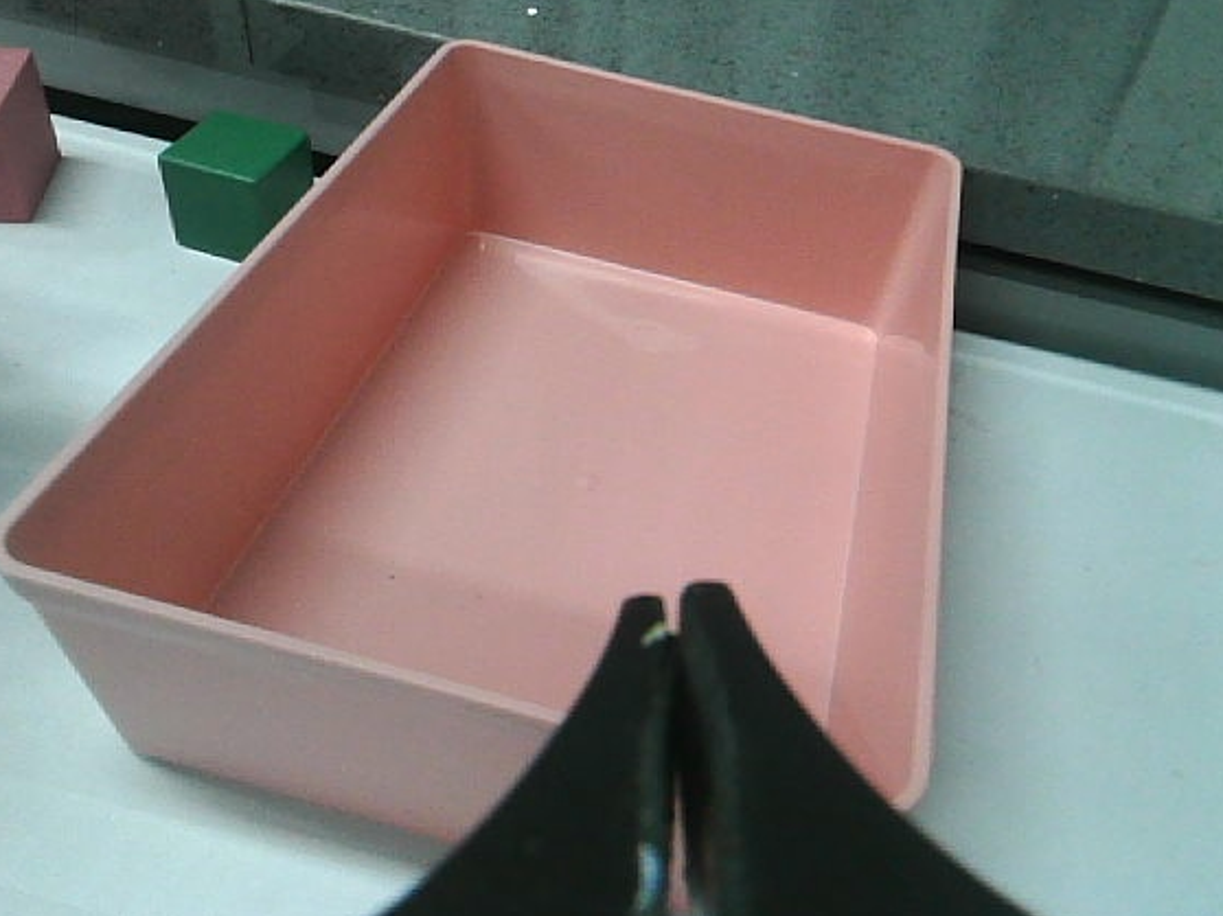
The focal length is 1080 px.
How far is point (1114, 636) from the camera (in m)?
0.425
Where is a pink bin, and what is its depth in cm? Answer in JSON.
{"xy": [595, 338], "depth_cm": 50.8}
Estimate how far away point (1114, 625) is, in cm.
42.9
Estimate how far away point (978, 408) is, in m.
0.514
